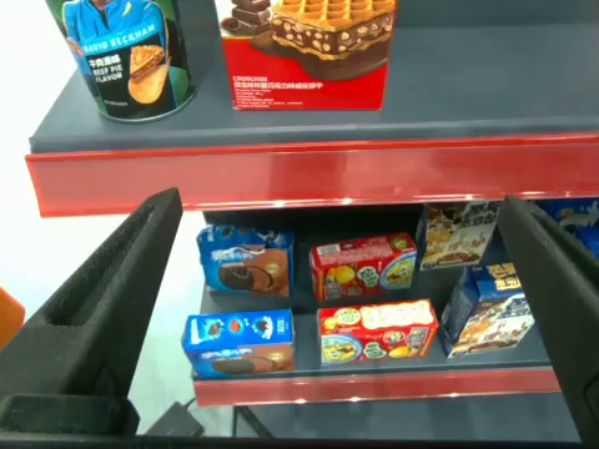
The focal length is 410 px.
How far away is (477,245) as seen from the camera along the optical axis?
62.9 cm

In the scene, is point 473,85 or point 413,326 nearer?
point 473,85

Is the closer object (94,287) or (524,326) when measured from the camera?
(94,287)

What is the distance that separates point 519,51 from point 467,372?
1.368ft

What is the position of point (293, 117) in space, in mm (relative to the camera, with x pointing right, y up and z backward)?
(-3, 67, -257)

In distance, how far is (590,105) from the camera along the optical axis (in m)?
0.261

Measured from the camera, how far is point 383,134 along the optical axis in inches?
9.78

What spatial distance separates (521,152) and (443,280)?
1.399ft

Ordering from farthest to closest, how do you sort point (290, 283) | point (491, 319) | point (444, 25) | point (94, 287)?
point (290, 283), point (491, 319), point (444, 25), point (94, 287)

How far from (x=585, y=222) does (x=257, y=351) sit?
50.8 centimetres

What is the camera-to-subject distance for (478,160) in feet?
0.815

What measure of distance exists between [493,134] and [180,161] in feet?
0.630

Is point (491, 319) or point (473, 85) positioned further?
point (491, 319)

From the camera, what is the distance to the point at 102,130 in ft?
0.834

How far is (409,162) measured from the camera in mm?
248

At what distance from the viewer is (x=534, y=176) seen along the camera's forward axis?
25.5 centimetres

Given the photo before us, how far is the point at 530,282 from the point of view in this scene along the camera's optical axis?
0.359ft

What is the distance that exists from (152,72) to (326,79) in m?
0.102

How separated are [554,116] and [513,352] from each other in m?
0.416

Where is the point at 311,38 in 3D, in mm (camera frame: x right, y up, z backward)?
(7, 103, -225)

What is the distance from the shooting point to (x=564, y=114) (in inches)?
10.02

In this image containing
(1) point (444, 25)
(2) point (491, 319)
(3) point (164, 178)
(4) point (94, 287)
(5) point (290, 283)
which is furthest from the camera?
(5) point (290, 283)

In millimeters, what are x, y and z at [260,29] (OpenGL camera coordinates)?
(-21, 106, -222)
